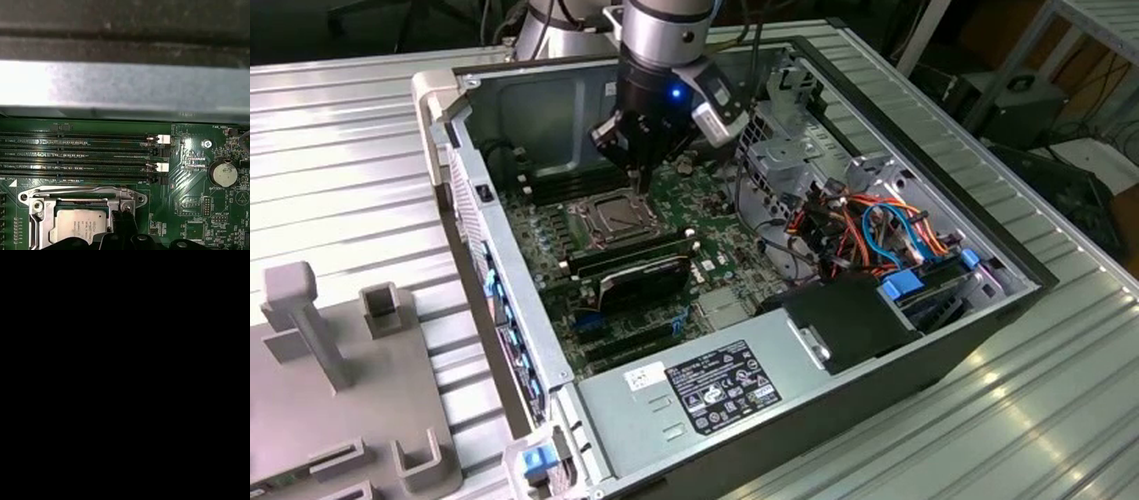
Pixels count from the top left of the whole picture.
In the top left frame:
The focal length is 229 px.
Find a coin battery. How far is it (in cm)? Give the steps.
Location: (225, 173)
Edges: (209, 170), (237, 178)
Size in pixels = sqrt((237 - 209)^2 + (178 - 170)^2) = 29 px
True size: about 2.2 cm
Depth = focal length * true size / size in pixels = 229 * 2.2 / 29 = 17.4 cm
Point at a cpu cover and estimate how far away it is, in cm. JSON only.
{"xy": [82, 195], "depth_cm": 18.1}
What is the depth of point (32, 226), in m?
0.178
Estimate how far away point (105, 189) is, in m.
0.183
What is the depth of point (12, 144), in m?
0.180
